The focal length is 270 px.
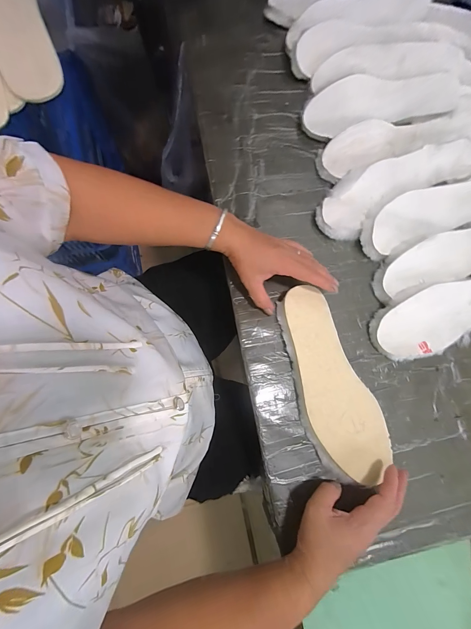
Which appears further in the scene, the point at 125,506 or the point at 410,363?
the point at 410,363

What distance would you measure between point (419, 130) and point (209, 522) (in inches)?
37.65

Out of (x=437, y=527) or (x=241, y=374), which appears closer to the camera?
(x=437, y=527)

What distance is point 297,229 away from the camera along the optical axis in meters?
0.444

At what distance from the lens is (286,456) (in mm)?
360

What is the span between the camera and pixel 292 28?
19.61 inches

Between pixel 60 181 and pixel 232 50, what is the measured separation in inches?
17.40

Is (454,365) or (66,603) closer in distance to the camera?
(66,603)

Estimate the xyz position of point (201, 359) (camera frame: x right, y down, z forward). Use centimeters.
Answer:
(-5.2, 6.8, 39.8)

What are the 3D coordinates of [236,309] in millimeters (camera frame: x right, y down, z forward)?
(0, -5, 399)

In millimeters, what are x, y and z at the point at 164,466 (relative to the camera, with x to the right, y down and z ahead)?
(-65, 140, 242)

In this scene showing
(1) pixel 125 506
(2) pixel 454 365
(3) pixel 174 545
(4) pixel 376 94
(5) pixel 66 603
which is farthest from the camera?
(3) pixel 174 545

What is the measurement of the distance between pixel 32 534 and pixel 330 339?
0.353 metres

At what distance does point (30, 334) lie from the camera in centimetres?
18.3

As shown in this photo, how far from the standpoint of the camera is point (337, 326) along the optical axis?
413mm

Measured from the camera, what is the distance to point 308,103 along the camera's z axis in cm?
47.0

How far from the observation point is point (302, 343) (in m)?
0.378

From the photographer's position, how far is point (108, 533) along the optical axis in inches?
7.24

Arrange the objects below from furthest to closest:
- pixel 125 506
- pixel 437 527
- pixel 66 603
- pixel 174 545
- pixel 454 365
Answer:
pixel 174 545, pixel 454 365, pixel 437 527, pixel 125 506, pixel 66 603

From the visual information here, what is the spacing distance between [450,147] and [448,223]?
0.408ft

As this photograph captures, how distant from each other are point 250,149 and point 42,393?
45.7cm

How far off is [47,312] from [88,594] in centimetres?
19.2

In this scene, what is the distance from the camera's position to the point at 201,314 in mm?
518
